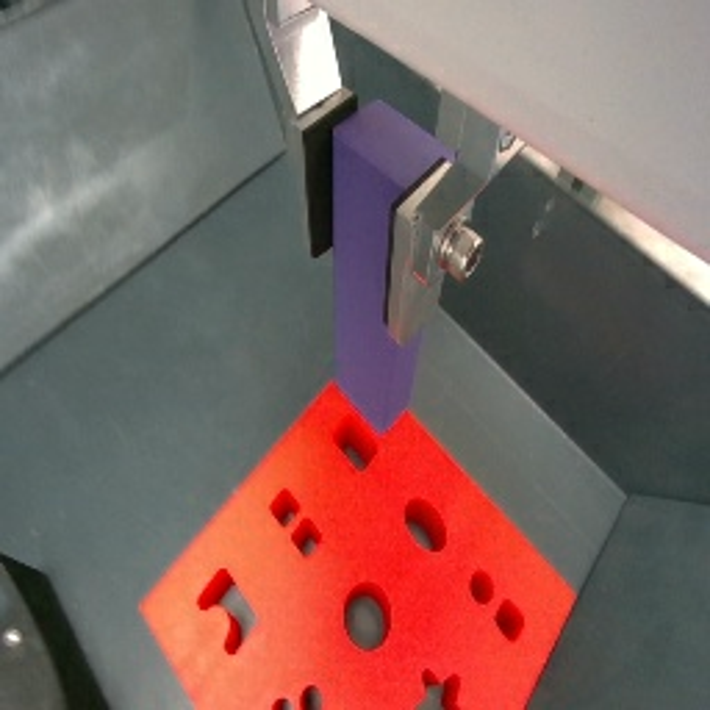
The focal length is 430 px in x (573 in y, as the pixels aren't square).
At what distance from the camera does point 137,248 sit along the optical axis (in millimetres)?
487

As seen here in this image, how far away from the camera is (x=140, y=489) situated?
1.295ft

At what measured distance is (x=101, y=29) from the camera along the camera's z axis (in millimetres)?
459

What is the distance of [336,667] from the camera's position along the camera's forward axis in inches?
11.83

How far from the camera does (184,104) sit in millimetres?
505

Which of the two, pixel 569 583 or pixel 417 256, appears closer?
pixel 417 256

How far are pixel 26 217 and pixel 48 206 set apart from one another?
21 mm

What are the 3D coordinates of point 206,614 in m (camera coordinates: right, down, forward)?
(-0.101, 0.141, 0.311)

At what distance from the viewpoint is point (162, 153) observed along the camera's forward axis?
49.5 centimetres

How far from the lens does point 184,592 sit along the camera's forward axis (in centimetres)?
31.6

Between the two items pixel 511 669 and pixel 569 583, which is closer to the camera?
pixel 511 669

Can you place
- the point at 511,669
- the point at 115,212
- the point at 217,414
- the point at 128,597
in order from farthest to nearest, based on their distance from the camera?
1. the point at 115,212
2. the point at 217,414
3. the point at 128,597
4. the point at 511,669

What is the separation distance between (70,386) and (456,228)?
442mm

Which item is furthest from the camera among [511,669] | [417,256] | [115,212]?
[115,212]

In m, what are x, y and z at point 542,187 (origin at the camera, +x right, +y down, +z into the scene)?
(0.166, -0.107, 0.366)

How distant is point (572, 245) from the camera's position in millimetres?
364

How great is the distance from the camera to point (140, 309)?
47.2cm

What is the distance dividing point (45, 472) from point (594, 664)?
1.582 feet

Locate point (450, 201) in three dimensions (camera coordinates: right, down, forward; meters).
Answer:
(0.028, -0.032, 0.119)

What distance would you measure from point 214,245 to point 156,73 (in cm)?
15.7

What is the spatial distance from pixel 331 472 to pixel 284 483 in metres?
0.04

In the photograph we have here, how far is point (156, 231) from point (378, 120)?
41.8 cm

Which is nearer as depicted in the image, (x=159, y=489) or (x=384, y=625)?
(x=384, y=625)
